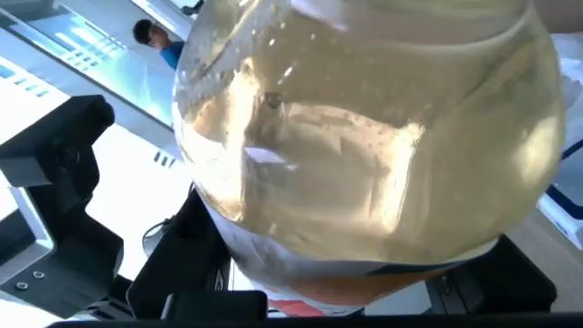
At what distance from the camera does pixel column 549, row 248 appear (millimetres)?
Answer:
Close to 392 mm.
